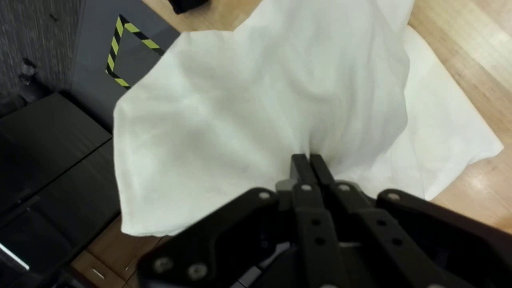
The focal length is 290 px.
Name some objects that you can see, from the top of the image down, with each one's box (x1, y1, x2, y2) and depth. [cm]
- black plastic object: [18, 58, 52, 105]; 222.4 cm
- black cabinet: [0, 94, 119, 287]; 178.5 cm
- wooden drawer cabinet: [87, 216, 160, 282]; 204.2 cm
- wooden drawer cabinet: [72, 251, 125, 288]; 189.7 cm

